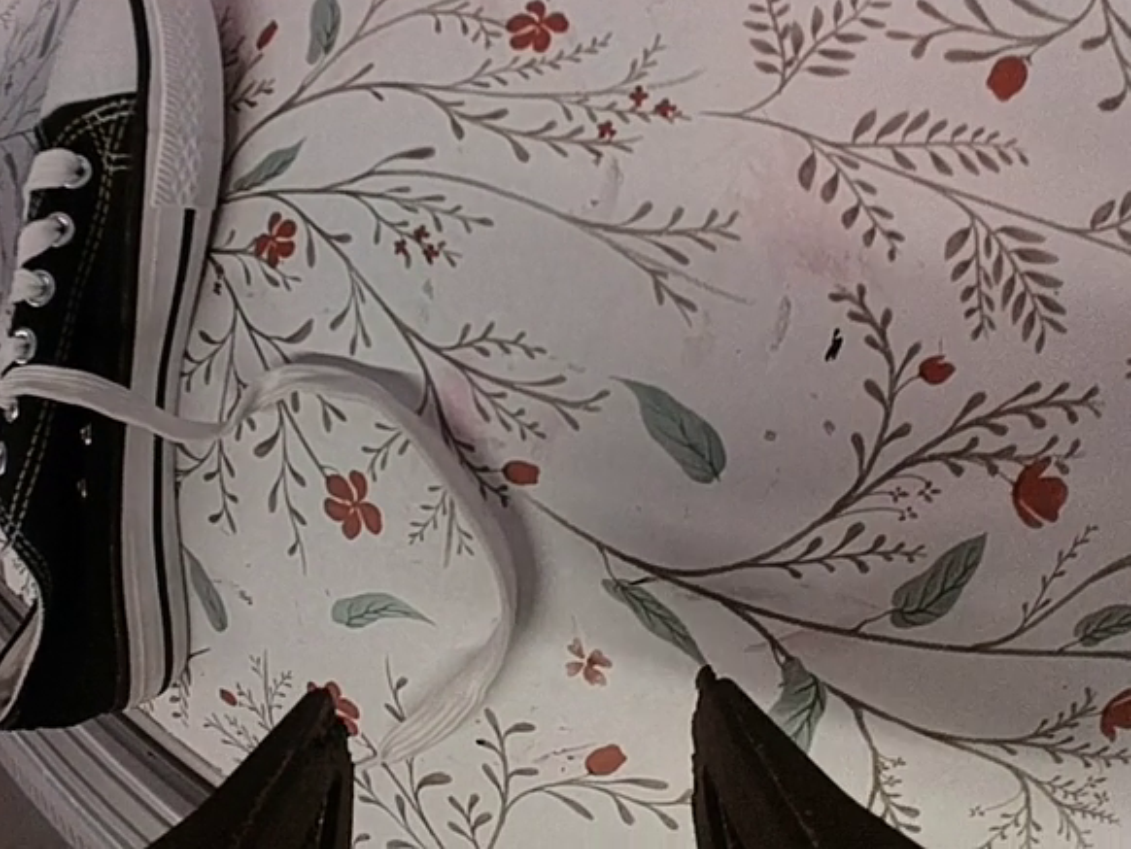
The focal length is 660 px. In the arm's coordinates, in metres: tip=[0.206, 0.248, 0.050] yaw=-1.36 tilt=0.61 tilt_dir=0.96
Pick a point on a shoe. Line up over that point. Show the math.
Shoe: pixel (123, 183)
Spot straight below the gripper: (608, 622)
Offset right in the picture ~ -0.118 m
Offset up in the picture ~ 0.107 m
Picture right, in the arm's axes = (cos(yaw), sin(yaw)) = (cos(-1.36), sin(-1.36)) = (0.209, -0.978)
Picture up, in the arm's axes = (-sin(yaw), cos(yaw)) = (0.978, 0.209)
Move = offset right * picture right + offset up * picture up = -0.118 * (0.209, -0.978) + 0.107 * (0.978, 0.209) = (0.080, 0.138) m
Goal = tip + move = (0.206, 0.248) + (0.080, 0.138) = (0.286, 0.386) m
Distance to move = sqrt(0.080**2 + 0.138**2) = 0.160 m
Lined up before moving (within 0.02 m)? 0.160 >= 0.02, so no
